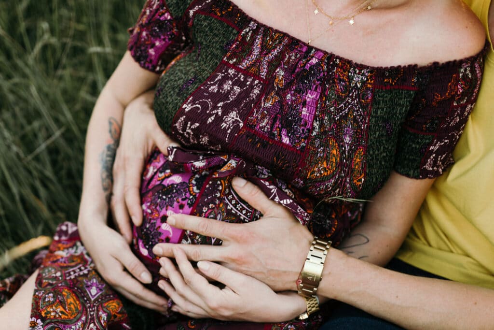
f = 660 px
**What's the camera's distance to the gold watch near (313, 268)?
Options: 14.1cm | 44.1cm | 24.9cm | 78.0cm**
78.0cm

